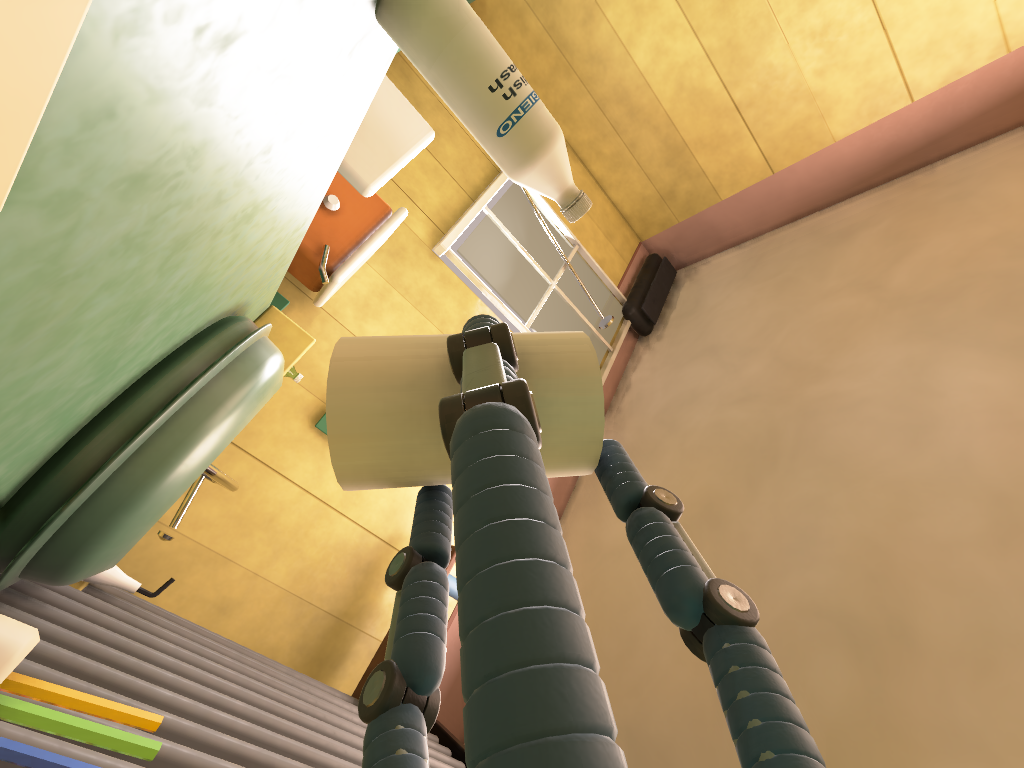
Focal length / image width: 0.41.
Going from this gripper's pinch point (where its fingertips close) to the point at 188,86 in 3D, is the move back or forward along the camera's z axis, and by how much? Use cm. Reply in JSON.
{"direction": "forward", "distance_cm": 11.4}

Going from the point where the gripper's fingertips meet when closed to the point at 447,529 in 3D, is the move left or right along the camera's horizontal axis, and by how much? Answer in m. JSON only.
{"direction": "left", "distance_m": 0.025}

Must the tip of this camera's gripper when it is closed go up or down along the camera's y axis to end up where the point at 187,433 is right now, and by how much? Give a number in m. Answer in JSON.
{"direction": "down", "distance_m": 0.063}

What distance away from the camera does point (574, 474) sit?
183mm

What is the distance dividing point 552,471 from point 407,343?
7.7 centimetres

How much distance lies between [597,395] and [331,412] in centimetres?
9.6

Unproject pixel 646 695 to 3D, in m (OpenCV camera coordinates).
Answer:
(0.443, 1.026, 1.451)

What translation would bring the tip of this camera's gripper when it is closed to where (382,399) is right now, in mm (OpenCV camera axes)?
(-46, -20, -18)

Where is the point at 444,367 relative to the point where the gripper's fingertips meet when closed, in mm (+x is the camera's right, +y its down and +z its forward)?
(-25, -31, -11)

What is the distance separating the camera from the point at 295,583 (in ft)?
5.137

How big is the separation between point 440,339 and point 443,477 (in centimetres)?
5.4

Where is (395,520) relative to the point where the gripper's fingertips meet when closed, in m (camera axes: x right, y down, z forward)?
(-0.480, 0.537, 1.639)

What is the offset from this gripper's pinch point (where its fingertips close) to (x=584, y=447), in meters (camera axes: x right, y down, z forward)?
(0.028, -0.001, -0.006)

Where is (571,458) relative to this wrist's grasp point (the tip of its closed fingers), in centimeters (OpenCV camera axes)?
(2.3, 0.4, -0.3)

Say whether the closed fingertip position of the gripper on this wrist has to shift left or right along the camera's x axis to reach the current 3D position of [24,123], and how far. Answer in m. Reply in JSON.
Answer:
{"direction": "left", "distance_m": 0.214}

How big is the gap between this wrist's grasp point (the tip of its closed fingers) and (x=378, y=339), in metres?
0.068

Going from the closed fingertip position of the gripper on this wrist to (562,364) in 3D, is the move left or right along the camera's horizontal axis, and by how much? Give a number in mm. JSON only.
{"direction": "right", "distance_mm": 19}

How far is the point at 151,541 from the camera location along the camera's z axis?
53.48 inches

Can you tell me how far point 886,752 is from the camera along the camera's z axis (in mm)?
1008

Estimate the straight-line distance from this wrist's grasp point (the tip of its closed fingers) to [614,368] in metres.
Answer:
2.706
